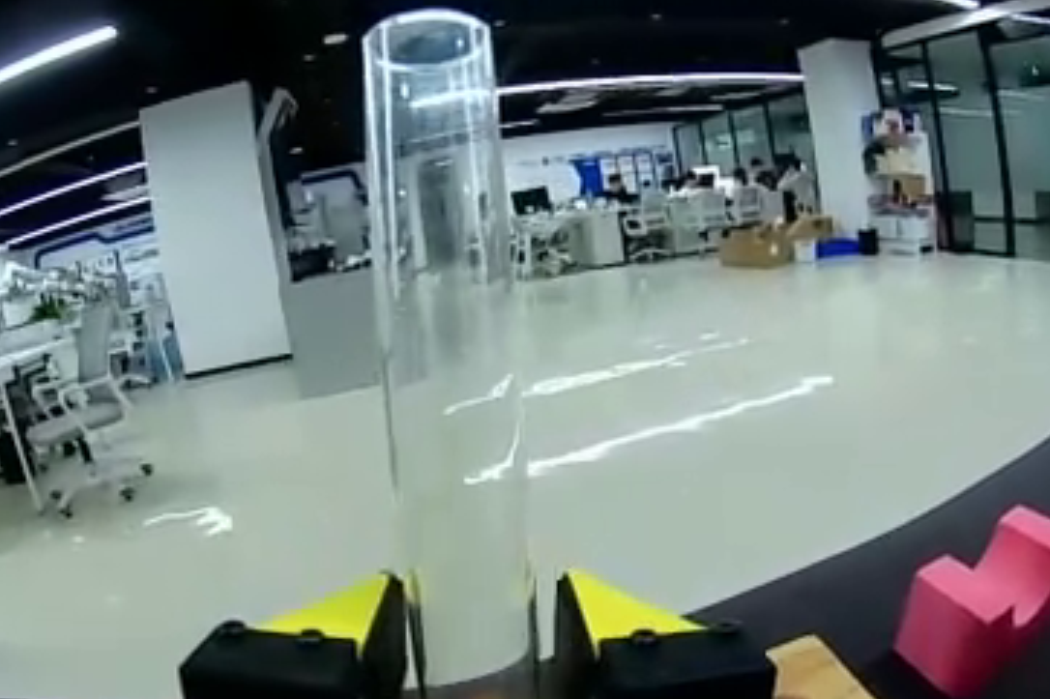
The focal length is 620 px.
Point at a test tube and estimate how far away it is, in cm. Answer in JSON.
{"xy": [433, 137], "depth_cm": 9.3}
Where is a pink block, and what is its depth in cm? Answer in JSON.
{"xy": [970, 622], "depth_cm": 14.6}
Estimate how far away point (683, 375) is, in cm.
310.8
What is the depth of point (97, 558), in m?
1.904
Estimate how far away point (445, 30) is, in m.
0.093
